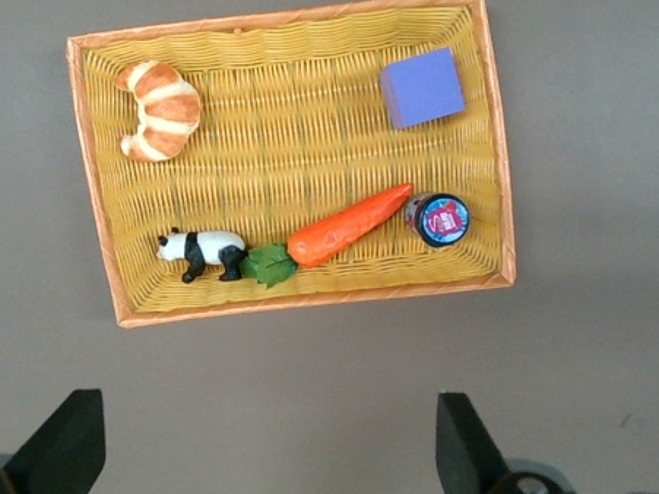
in the picture how much farther away the spot at pixel <176, 34> is than the spot at pixel <75, 443>
(in metres) Just the number.

0.383

Would you say the spot at pixel <62, 133> sits under 1m away from the camera? Yes or no?

yes

How far does the spot at pixel <143, 285> lie from the point of view of this shot (metres)? Just the number.

0.575

